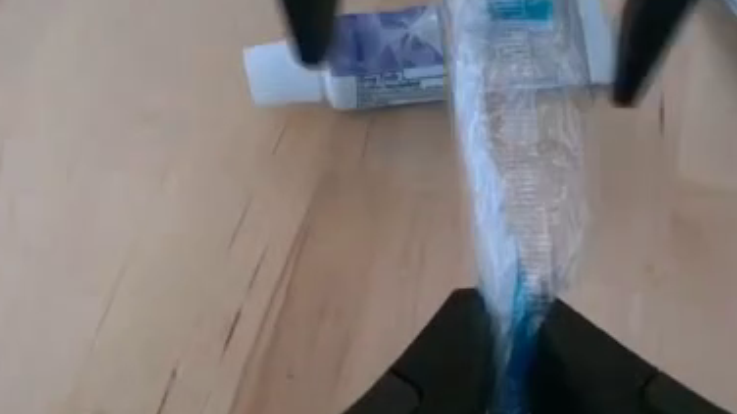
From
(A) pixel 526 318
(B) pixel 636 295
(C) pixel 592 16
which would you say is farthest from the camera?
(C) pixel 592 16

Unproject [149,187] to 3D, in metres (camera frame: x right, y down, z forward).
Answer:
(-0.057, -0.005, 0.177)

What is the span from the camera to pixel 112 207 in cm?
17.6

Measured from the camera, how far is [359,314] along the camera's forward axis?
0.159 metres

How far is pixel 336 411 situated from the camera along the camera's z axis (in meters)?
0.152

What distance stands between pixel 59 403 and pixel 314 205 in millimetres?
77

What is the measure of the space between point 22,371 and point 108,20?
0.101m

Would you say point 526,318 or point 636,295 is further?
point 636,295

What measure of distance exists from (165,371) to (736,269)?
0.476ft

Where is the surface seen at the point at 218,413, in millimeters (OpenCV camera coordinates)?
(-35, 49, 155)

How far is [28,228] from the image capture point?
177 mm

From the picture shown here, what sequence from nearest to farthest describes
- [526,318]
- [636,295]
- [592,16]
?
[526,318]
[636,295]
[592,16]

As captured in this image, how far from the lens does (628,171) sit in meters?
0.164

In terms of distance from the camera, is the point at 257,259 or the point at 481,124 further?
the point at 257,259

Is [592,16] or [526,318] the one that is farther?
[592,16]

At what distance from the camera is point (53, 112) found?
0.618 ft

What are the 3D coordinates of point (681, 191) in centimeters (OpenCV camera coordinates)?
(8.4, -0.4, 16.1)

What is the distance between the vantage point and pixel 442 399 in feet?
0.223

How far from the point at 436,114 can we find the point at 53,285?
0.108 m

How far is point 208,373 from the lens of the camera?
0.159 meters

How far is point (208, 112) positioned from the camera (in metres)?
0.183

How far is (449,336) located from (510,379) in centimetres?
1.3

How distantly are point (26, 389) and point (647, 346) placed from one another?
0.151m
